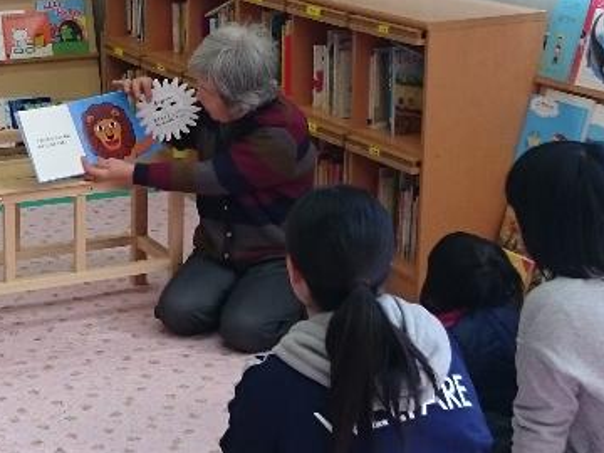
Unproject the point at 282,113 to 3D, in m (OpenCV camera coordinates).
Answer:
(-0.06, -0.33, 4.19)

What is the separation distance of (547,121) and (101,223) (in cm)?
191

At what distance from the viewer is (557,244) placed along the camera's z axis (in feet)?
9.65

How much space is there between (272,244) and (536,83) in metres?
0.91

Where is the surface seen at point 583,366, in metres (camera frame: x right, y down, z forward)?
(0.53, 0.27, 2.89)

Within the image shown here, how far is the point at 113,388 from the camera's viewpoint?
3.88 metres

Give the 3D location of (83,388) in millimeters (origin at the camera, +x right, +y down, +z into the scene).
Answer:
(-603, 451, 3869)

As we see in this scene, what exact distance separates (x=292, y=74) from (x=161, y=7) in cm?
115

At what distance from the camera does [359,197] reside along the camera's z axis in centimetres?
245

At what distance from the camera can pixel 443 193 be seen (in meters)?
4.32

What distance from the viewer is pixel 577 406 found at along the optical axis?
295cm

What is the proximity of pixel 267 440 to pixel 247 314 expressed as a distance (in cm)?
175

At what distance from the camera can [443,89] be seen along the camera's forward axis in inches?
166

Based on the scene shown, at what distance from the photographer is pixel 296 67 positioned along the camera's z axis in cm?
498

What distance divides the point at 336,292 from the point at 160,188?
187 centimetres

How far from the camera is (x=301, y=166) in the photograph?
4191 millimetres

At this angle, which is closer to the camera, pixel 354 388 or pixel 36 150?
pixel 354 388

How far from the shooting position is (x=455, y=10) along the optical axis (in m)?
4.37

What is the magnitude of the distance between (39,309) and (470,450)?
2346 mm
